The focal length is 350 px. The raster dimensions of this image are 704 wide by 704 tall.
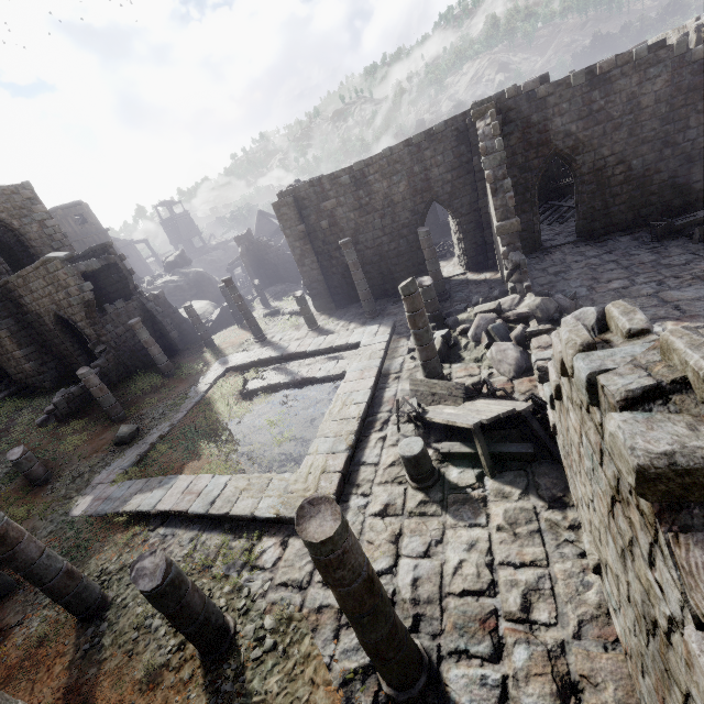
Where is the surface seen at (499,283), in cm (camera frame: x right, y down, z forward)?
(653, -304, 1555)

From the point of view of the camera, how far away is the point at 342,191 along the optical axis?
17.8 metres

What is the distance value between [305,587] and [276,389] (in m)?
8.98

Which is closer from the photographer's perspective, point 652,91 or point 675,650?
point 675,650

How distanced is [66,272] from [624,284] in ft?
75.1

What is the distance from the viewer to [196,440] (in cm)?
1305

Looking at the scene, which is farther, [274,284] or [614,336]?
[274,284]

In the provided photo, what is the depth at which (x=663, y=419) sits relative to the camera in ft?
7.89

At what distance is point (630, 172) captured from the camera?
14602 mm

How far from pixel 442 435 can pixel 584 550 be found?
365cm

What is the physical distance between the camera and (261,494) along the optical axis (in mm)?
8648

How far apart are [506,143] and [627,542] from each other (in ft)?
54.3

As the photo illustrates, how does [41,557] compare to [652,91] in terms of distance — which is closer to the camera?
[41,557]

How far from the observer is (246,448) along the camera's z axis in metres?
11.6

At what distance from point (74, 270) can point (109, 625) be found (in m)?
15.6

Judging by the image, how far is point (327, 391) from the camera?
13227mm

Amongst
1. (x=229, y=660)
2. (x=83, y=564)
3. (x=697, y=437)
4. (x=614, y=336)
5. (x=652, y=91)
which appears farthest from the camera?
(x=652, y=91)

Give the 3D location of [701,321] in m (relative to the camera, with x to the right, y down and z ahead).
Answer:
(8.91, -0.77, 8.98)

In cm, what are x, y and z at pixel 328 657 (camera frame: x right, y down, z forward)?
(-37, 475, 548)

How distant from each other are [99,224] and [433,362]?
3811 centimetres

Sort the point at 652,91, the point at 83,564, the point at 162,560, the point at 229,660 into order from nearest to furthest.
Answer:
the point at 162,560
the point at 229,660
the point at 83,564
the point at 652,91

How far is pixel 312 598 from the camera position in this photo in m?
6.37

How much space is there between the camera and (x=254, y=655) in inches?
227
